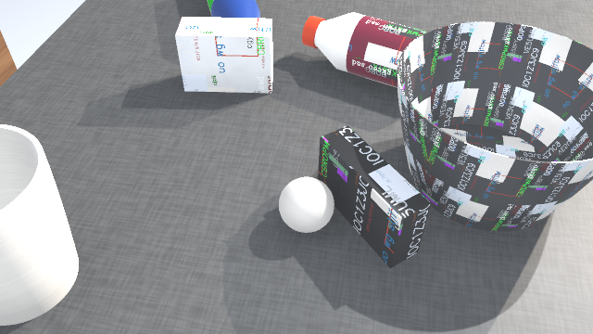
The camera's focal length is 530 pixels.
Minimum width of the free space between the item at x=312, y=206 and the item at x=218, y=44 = 141 millimeters
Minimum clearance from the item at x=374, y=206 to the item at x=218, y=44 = 125 millimeters
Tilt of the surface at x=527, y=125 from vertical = 16 degrees
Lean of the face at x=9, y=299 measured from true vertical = 5 degrees
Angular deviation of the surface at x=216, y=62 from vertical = 0 degrees
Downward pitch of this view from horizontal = 45 degrees
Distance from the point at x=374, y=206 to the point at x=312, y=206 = 42 millimeters
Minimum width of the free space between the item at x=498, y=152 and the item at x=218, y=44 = 127 millimeters
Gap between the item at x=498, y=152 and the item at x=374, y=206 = 23 millimeters
